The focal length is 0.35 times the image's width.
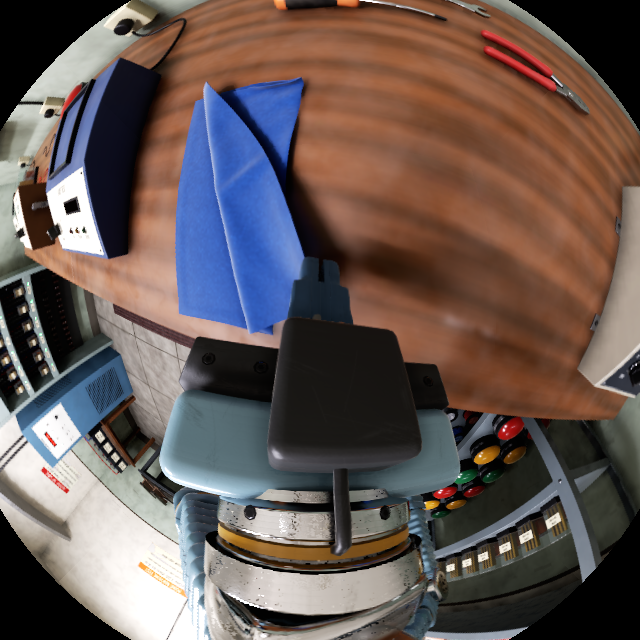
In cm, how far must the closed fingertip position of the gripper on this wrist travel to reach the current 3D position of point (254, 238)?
7.9

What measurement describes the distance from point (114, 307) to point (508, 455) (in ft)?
9.647

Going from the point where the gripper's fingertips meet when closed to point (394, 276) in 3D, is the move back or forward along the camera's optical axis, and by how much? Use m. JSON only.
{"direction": "forward", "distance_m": 0.036}

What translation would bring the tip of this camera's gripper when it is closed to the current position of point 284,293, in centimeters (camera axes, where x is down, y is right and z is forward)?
(0.8, -2.9, 4.0)

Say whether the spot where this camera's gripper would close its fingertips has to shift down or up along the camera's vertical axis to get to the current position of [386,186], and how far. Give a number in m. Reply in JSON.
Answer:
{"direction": "up", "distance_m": 0.083}

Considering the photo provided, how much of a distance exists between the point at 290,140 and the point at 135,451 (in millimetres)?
4089

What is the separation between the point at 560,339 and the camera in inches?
6.52

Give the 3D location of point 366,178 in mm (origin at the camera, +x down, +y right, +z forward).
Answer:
(-122, 40, 163)

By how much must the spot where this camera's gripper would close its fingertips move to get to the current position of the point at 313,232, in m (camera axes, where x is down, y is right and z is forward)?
(-0.047, -0.004, 0.035)

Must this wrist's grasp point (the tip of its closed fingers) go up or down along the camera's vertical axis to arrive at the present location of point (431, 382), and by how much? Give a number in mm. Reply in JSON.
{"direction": "down", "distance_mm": 55}

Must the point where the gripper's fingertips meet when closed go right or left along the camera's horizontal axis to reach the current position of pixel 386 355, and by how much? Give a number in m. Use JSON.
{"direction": "right", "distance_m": 0.018}

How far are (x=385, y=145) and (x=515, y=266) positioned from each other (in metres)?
0.169

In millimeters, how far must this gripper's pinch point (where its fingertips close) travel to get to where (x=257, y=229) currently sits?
80

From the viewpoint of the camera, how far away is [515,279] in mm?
162

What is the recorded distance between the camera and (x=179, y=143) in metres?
0.171

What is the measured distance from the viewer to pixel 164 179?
191mm

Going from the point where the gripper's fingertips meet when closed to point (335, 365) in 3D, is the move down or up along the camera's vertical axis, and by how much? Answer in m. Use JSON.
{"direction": "down", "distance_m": 0.041}

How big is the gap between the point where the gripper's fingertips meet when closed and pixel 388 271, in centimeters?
7.3

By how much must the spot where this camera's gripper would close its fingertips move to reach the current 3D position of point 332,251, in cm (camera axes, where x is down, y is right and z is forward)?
(-3.0, 1.3, 3.9)

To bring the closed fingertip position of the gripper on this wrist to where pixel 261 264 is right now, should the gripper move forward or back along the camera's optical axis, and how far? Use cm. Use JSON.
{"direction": "forward", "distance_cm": 4.0}
